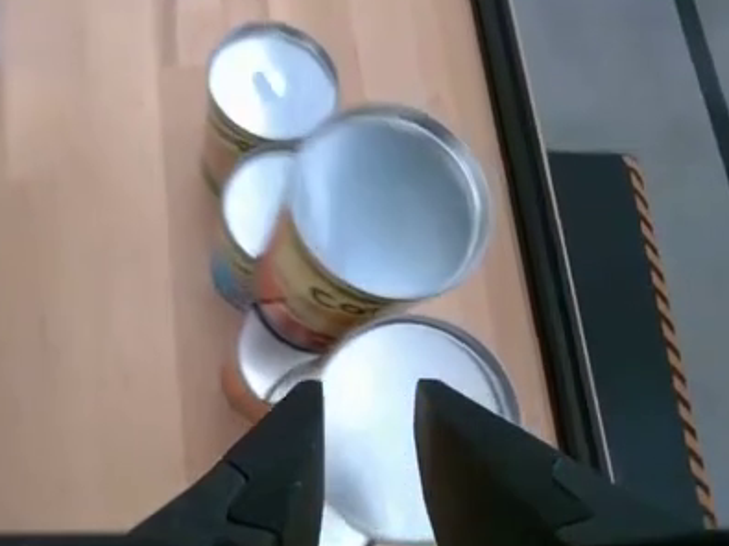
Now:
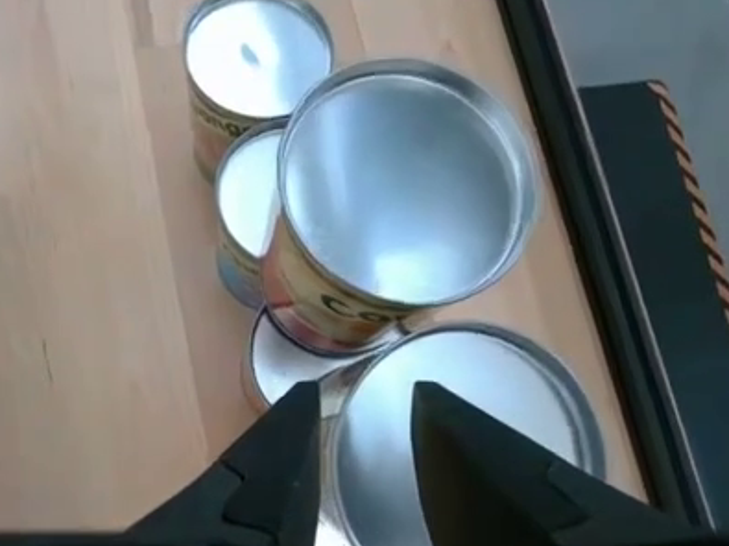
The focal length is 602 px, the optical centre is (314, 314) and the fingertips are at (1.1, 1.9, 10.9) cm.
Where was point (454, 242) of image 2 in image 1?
[423, 254]
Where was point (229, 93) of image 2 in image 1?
[244, 114]
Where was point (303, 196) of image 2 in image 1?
[310, 204]
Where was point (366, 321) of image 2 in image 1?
[344, 313]
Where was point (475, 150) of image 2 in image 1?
[446, 184]
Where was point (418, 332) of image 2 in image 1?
[383, 321]
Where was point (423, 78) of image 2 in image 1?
[413, 123]
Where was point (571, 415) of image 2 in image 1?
[495, 392]
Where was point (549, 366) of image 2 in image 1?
[483, 356]
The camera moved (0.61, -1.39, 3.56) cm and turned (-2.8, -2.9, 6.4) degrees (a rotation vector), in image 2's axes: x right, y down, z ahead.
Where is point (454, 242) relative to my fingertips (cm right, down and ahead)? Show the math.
Match in image 1: (423, 254)
Lens distortion: small
With the camera's turn undone = (423, 254) rotated by (2.8, 2.9, -6.4) degrees = (446, 210)
Disparity in y = 210 − 242 = -32 px
Pixels from centre = 210 − 314 = -104 px
Depth = (focal length × move down − pixels from centre × move ahead) ÷ disparity = (602 × (-1.39) − (-104) × 3.56) ÷ (-32) = (-836.78 − (-370.24)) ÷ (-32) = -466.54 ÷ (-32) = 14.6 cm
Right of the camera = (x − centre x) × depth ÷ focal length = (454 − 314) × 14.6 ÷ 602 = 3.4 cm
Down from the camera = (y − centre y) × depth ÷ focal length = (242 − 314) × 14.6 ÷ 602 = -1.7 cm
From the fingertips = (right, down, depth) − fingertips = (3.4, -1.7, 14.6) − (1.1, 1.9, 10.9) = (2.3, -3.6, 3.7) cm
Between the fingers? no
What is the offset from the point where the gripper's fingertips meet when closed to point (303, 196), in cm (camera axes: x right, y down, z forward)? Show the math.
Match in image 1: (310, 204)
Lens distortion: small
With the camera's turn undone = (310, 204) rotated by (2.8, 2.9, -6.4) degrees = (327, 173)
Disparity in x = 327 − 303 = 24 px
Pixels from centre = 327 − 314 = 13 px
Depth = (focal length × move right − pixels from centre × move ahead) ÷ disparity = (602 × 0.61 − 13 × 3.56) ÷ 24 = (367.22 − 46.28) ÷ 24 = 320.94 ÷ 24 = 13.4 cm
Right of the camera = (x − centre x) × depth ÷ focal length = (303 − 314) × 13.4 ÷ 602 = -0.2 cm
Down from the camera = (y − centre y) × depth ÷ focal length = (196 − 314) × 13.4 ÷ 602 = -2.6 cm
From the fingertips = (right, down, depth) − fingertips = (-0.2, -2.6, 13.4) − (1.1, 1.9, 10.9) = (-1.3, -4.5, 2.5) cm
Between the fingers? no
